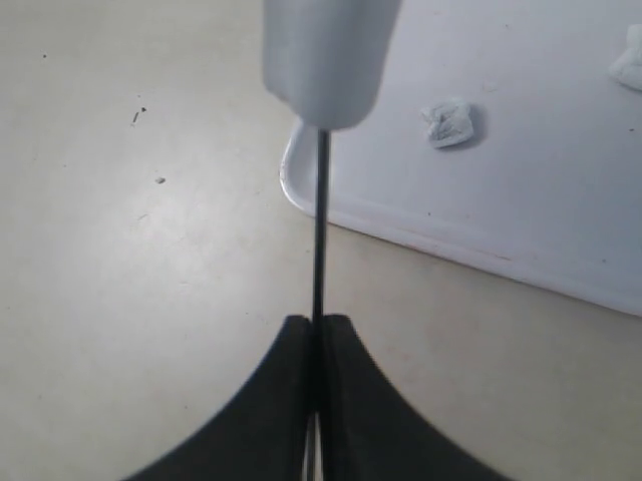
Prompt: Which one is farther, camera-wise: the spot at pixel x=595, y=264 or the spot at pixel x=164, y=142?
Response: the spot at pixel x=164, y=142

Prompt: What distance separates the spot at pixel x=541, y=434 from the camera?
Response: 21.3 centimeters

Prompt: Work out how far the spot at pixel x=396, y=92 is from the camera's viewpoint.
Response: 28.7 centimeters

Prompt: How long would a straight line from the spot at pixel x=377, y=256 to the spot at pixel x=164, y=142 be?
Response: 17.9 centimeters

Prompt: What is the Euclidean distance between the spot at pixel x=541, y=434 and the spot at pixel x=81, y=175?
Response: 33.7 centimeters

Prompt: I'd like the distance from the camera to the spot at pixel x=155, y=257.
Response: 32.2 centimeters

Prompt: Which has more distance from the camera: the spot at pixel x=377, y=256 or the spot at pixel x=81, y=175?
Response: the spot at pixel x=81, y=175

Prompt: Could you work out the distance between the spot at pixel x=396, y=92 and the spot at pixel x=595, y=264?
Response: 13.8 centimeters

